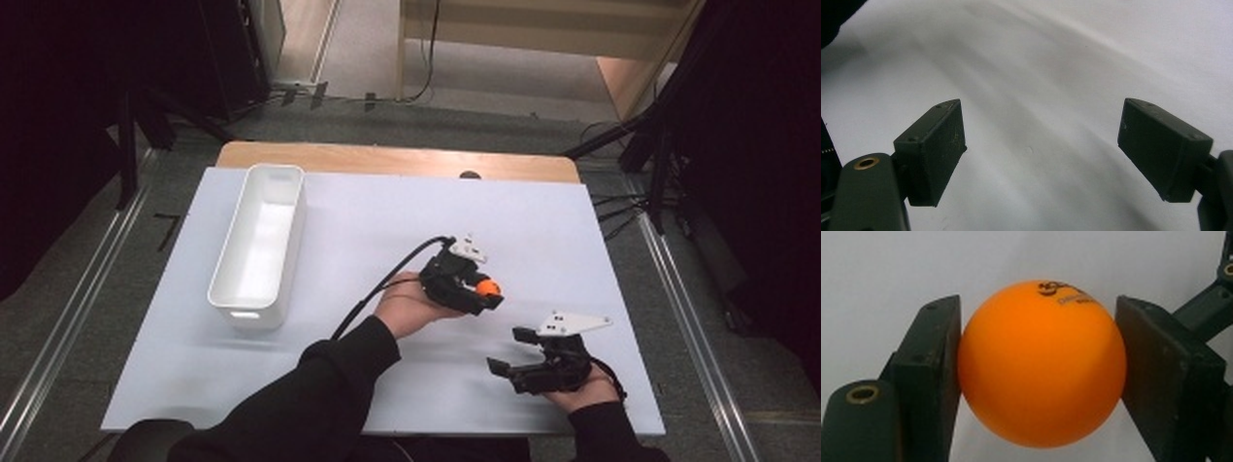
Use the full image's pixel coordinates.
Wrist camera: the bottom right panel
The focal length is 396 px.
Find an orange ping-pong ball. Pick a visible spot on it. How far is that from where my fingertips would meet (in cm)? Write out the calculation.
Where the fingertips would meet: at (1033, 346), depth: about 11.2 cm
Orange ping-pong ball: at (1040, 362), depth: about 8.2 cm
Ahead = object depth - fingertip depth = 8.2 - 11.2 = -3.0 cm
Right of the fingertips: about -0.1 cm
Down from the fingertips: about 0.2 cm
Straight-line distance = sqrt(ahead^2 + right^2 + down^2) = sqrt((-3.0)^2 + (-0.1)^2 + 0.2^2) = 3.0 cm
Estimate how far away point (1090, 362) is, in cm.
8.3
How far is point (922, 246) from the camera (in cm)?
20.5
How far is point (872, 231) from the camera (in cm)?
20.3
